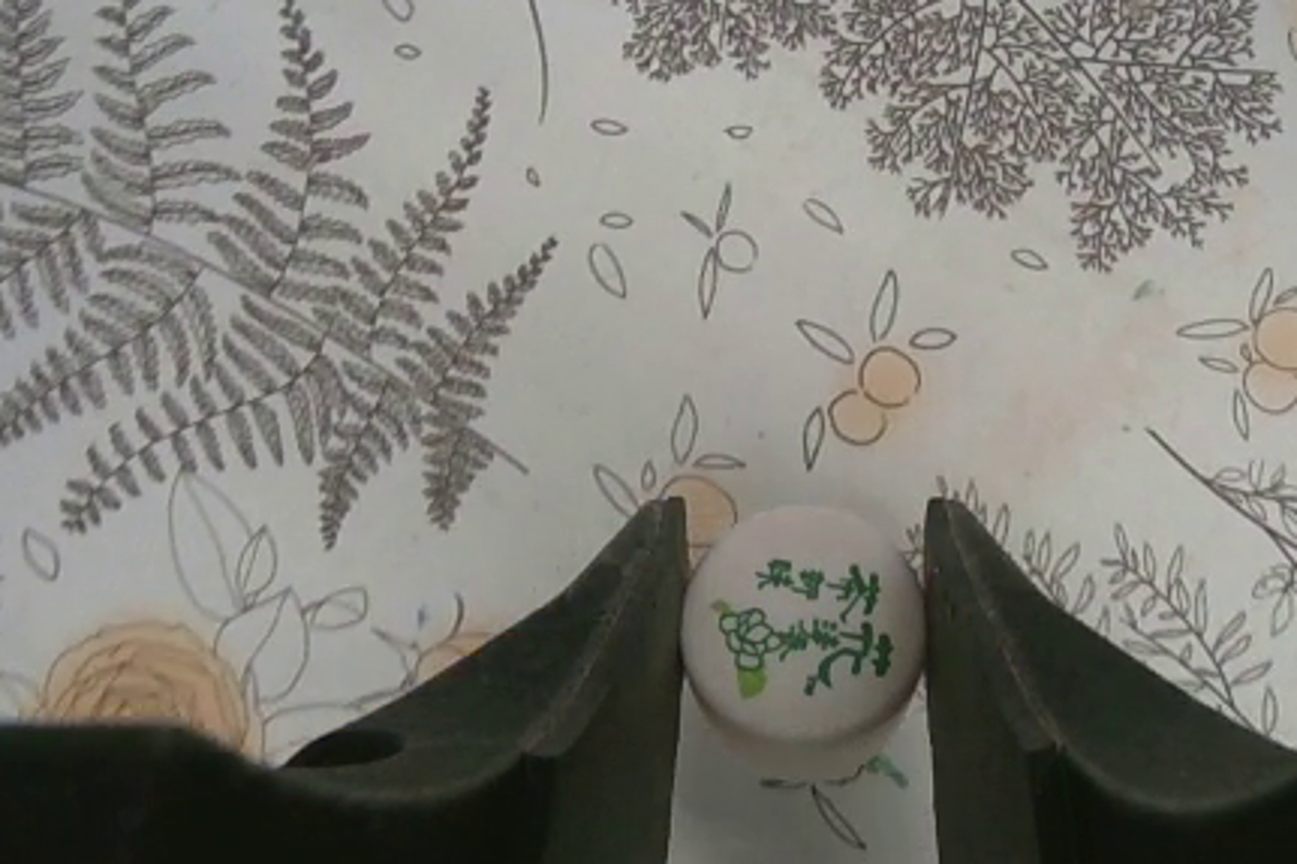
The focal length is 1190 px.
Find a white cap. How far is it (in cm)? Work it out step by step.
Pixel: (798, 645)
Edge pixels: (803, 507), (803, 748)
Size in the image = 748 - 507 = 241 px
Actual size: about 2.8 cm
Distance from the camera = focal length * actual size / size in the image = 1190 * 2.8 / 241 = 13.8 cm
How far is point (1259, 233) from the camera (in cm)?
18.2
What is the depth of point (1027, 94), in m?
0.19
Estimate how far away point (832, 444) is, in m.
0.18
